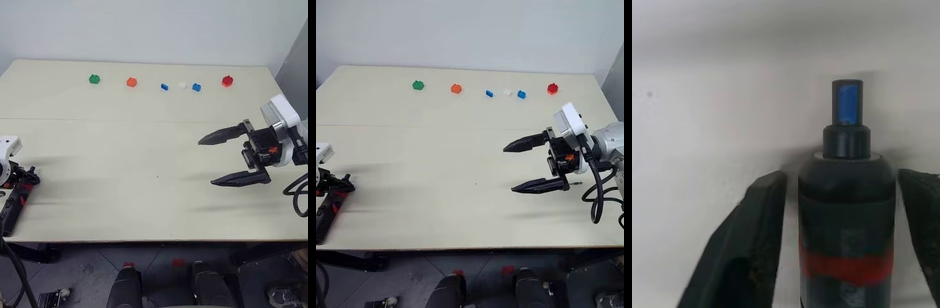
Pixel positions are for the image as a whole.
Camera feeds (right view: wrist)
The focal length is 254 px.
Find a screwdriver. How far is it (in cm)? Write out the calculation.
Location: (846, 212)
Opposite edges: (798, 193), (895, 193)
Size in pixels = 895 - 798 = 97 px
Physical size ≈ 3.4 cm
Depth = focal length · physical size / size in pixels = 254 · 3.4 / 97 = 8.9 cm
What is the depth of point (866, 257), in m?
0.08
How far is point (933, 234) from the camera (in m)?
0.07
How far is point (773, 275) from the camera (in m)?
0.08
